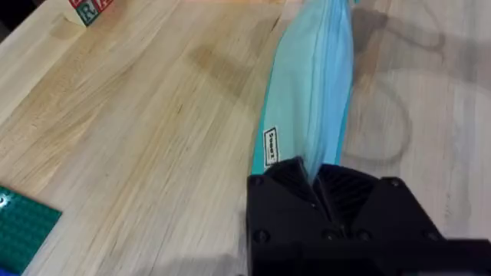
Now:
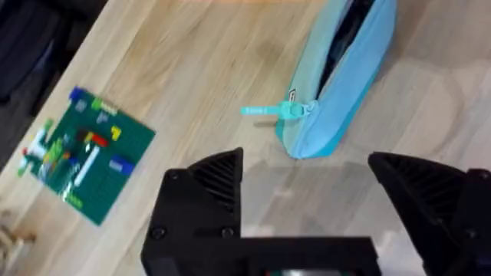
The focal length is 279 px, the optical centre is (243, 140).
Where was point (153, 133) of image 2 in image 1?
[58, 213]
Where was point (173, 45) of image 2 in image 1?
[96, 91]
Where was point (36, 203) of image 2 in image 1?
out of view
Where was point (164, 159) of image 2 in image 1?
[76, 252]
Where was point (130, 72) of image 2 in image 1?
[26, 127]
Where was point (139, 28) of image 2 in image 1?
[45, 72]
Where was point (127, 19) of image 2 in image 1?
[29, 62]
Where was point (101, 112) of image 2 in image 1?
out of view
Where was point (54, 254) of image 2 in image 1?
out of view
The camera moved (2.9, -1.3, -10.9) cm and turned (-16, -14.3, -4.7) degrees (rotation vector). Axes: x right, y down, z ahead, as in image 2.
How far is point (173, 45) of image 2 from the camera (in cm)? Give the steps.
Same point in image 1: (96, 91)
Lens distortion: small
Without the rotation = (96, 91) rotated by (16, 14.3, 4.7) degrees = (175, 3)
Disparity in y = 3 − 45 = -42 px
Pixels from centre = 3 − 140 = -137 px
Depth = (focal length × move down − pixels from centre × move ahead) ÷ disparity = (279 × (-1.3) − (-137) × (-10.9)) ÷ (-42) = (-362.7 − 1493.3) ÷ (-42) = -1856 ÷ (-42) = 44.2 cm
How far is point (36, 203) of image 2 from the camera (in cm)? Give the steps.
Same point in image 1: out of view, so can't triangulate
Depth by eye ≈ 43.0 cm
